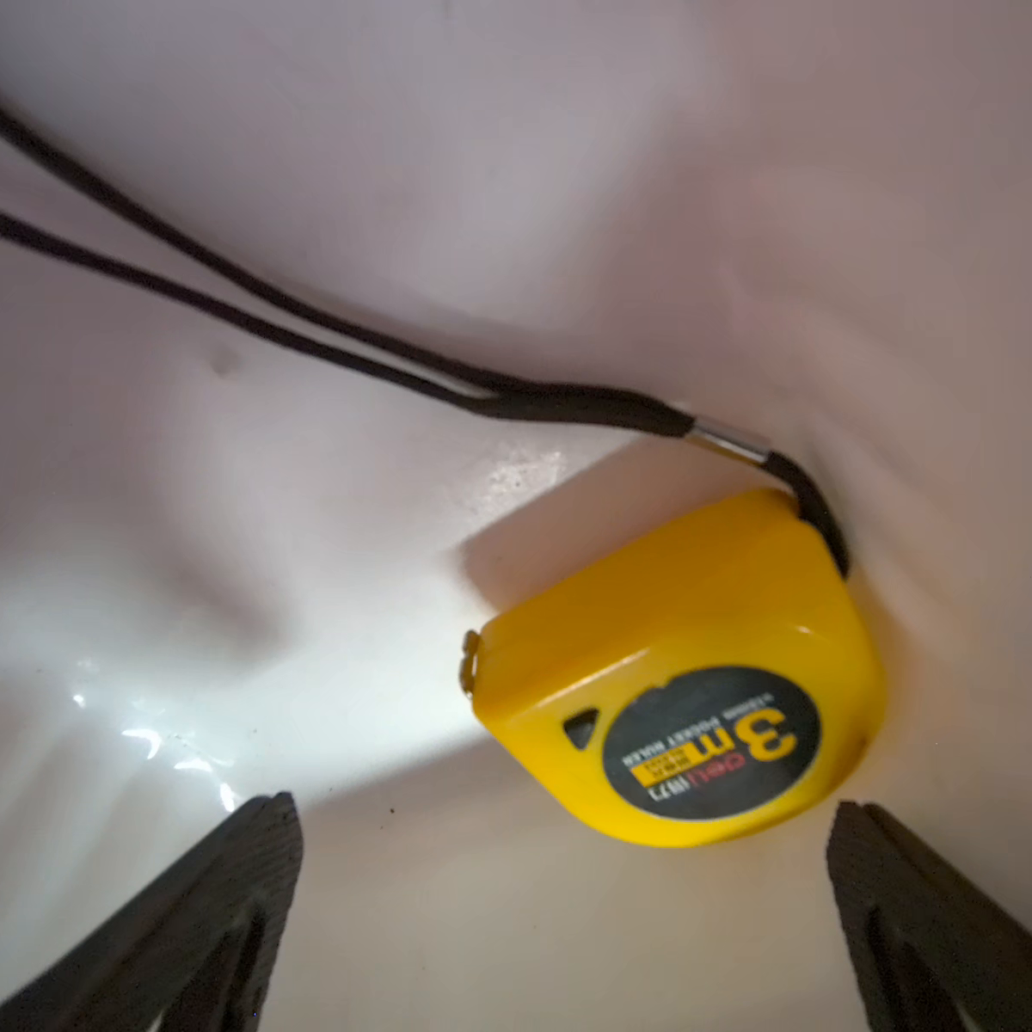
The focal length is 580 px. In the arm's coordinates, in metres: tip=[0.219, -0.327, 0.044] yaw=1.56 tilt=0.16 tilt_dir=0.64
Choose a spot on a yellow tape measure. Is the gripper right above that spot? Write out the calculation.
Yellow tape measure: at (678, 685)
Where the gripper would land: (566, 782)
Gap right in the picture ≈ 0.018 m
Gap up in the picture ≈ 0.020 m
Picture right, in the arm's axes = (cos(yaw), sin(yaw)) = (cos(1.56), sin(1.56)) = (0.011, 1.000)
Picture up, in the arm's axes = (-sin(yaw), cos(yaw)) = (-1.000, 0.011)
Move = gap right × picture right + gap up × picture up = 0.018 × (0.011, 1.000) + 0.020 × (-1.000, 0.011) = (-0.020, 0.018) m
New position = tip + move = (0.219, -0.327) + (-0.020, 0.018) = (0.199, -0.309) m
Distance to move = √((-0.020)² + 0.018²) = 0.027 m
Lined up (within 0.02 m)? 0.027 ≥ 0.02, so no
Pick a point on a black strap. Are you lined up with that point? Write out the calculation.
Black strap: at (500, 396)
Where the gripper would land: (566, 782)
Gap right in the picture ≈ -0.008 m
Gap up in the picture ≈ 0.061 m
Picture right, in the arm's axes = (cos(yaw), sin(yaw)) = (cos(1.56), sin(1.56)) = (0.011, 1.000)
Picture up, in the arm's axes = (-sin(yaw), cos(yaw)) = (-1.000, 0.011)
Move = gap right × picture right + gap up × picture up = -0.008 × (0.011, 1.000) + 0.061 × (-1.000, 0.011) = (-0.061, -0.007) m
New position = tip + move = (0.219, -0.327) + (-0.061, -0.007) = (0.158, -0.334) m
Distance to move = √((-0.061)² + (-0.007)²) = 0.061 m
Lined up (within 0.02 m)? 0.061 ≥ 0.02, so no
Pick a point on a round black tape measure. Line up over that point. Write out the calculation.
Round black tape measure: at (712, 740)
Where the gripper would land: (566, 782)
Gap right in the picture ≈ 0.025 m
Gap up in the picture ≈ 0.008 m
Picture right, in the arm's axes = (cos(yaw), sin(yaw)) = (cos(1.56), sin(1.56)) = (0.011, 1.000)
Picture up, in the arm's axes = (-sin(yaw), cos(yaw)) = (-1.000, 0.011)
Move = gap right × picture right + gap up × picture up = 0.025 × (0.011, 1.000) + 0.008 × (-1.000, 0.011) = (-0.008, 0.025) m
New position = tip + move = (0.219, -0.327) + (-0.008, 0.025) = (0.211, -0.302) m
Distance to move = √((-0.008)² + 0.025²) = 0.026 m
Lined up already (within 0.02 m)? 0.026 ≥ 0.02, so no
